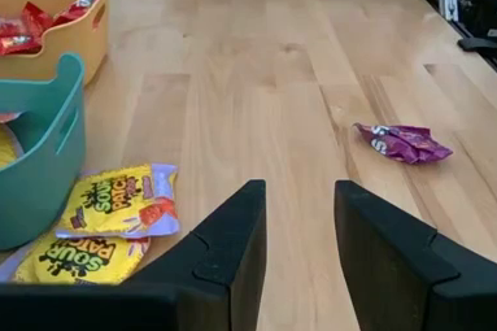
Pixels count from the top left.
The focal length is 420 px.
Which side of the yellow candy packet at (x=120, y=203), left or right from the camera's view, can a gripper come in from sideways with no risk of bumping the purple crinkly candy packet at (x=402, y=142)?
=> left
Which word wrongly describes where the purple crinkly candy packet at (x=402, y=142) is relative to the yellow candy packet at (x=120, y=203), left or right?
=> left
